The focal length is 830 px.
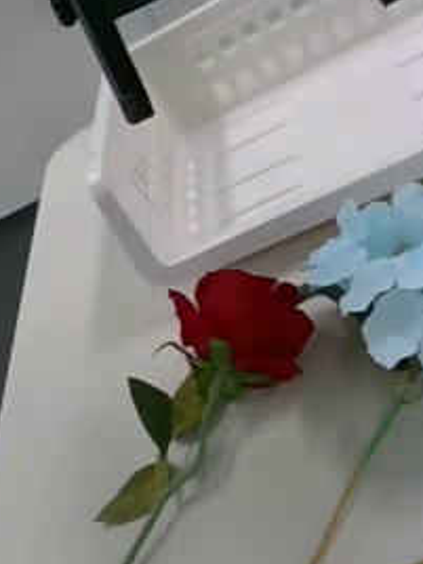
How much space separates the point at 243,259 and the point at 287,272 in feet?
0.168

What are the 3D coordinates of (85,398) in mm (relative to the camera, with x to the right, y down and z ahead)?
(-97, 89, 627)

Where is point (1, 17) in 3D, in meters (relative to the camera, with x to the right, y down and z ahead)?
(-0.616, -0.775, 2.362)

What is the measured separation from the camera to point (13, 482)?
1.958 ft

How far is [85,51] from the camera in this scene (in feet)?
8.055

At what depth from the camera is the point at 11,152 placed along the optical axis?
8.721ft

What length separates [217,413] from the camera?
545mm

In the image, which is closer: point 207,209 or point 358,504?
point 358,504

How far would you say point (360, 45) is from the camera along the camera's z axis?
779 mm

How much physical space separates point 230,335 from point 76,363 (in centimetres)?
20.4

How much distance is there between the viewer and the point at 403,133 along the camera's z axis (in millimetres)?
649

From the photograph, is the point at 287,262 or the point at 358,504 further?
the point at 287,262

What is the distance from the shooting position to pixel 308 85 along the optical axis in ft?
2.555

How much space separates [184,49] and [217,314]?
0.370 meters

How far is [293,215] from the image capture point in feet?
1.969

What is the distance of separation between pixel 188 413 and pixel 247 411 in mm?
40

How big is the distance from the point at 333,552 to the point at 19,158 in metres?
2.409

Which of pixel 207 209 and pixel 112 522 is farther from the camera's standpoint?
pixel 207 209

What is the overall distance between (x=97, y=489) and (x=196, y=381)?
98mm

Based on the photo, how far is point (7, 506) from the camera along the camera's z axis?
58.2 cm

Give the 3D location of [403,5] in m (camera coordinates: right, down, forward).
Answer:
(0.172, -0.251, 0.765)
